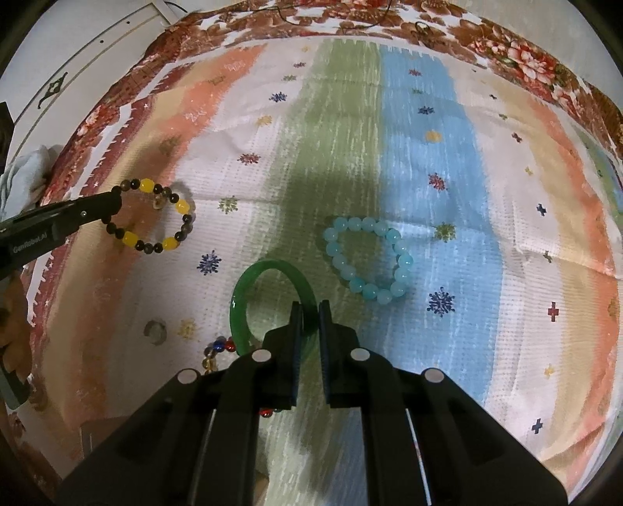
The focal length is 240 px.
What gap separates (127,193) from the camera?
24.0cm

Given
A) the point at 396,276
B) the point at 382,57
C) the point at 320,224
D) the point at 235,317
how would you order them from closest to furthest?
the point at 235,317
the point at 396,276
the point at 320,224
the point at 382,57

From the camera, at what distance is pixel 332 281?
0.179 m

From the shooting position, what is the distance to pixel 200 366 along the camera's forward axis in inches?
6.36

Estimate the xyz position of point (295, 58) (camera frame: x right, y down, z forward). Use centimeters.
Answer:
(-2.8, -33.7, 31.5)

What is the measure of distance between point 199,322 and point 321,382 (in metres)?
0.106

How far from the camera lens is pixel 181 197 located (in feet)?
0.731

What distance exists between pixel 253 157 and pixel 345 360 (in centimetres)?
21.8

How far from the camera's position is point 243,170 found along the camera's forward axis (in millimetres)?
226

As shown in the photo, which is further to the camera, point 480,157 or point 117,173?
point 117,173

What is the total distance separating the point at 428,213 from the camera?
0.190 m

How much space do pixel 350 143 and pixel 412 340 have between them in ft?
0.634

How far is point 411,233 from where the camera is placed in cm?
18.5

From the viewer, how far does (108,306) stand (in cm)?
18.1

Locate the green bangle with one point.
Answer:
(249,288)

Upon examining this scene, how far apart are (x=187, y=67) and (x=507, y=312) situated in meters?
0.702

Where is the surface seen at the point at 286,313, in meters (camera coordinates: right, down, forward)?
(-0.018, 0.046, 0.174)

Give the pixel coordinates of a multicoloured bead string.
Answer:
(218,350)

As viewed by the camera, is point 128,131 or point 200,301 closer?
point 200,301

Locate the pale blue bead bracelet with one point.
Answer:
[368, 259]
